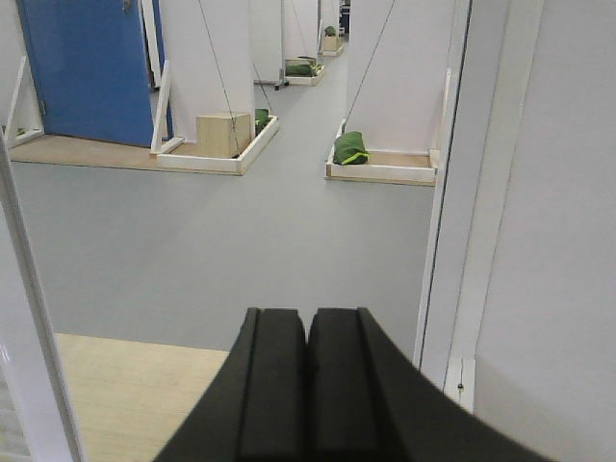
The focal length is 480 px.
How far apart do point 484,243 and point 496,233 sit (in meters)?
0.016

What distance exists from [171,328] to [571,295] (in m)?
1.267

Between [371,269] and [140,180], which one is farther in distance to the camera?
[140,180]

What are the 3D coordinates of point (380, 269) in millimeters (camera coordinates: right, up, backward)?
(296, -222, -1871)

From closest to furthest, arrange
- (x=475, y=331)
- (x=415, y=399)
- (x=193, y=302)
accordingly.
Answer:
(x=415, y=399) < (x=475, y=331) < (x=193, y=302)

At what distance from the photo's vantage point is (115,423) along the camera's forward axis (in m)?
1.172

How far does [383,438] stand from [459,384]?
0.555m

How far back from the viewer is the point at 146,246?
6.678 ft

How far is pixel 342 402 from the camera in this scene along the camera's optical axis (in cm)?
8.0

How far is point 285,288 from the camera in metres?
1.749

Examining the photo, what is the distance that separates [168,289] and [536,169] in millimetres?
1487

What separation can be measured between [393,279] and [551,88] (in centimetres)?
140.9

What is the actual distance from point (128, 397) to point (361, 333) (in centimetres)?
132.3

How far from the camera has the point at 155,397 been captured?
4.086ft

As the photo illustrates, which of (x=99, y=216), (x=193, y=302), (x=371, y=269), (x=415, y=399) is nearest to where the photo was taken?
(x=415, y=399)

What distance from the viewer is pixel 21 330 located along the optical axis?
702 millimetres

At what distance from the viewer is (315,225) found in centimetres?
221.2

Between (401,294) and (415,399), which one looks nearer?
(415,399)

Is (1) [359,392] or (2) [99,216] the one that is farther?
(2) [99,216]

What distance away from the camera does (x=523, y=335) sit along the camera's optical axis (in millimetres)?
560

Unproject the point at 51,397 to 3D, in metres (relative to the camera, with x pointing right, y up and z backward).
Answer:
(-0.390, -0.283, -0.742)

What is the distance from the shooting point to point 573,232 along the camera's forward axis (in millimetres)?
504

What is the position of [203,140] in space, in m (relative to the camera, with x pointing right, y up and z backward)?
(-0.619, 0.448, -2.916)
